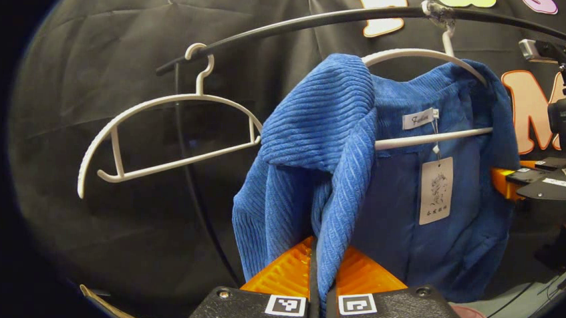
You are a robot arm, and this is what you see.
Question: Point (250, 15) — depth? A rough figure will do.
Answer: 66 cm.

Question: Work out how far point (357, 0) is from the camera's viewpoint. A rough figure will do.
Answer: 66 cm.

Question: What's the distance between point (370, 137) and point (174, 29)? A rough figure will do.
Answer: 67 cm.

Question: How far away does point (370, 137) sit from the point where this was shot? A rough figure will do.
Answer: 10 cm.

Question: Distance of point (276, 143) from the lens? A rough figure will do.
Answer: 11 cm.

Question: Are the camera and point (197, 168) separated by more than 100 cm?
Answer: No.

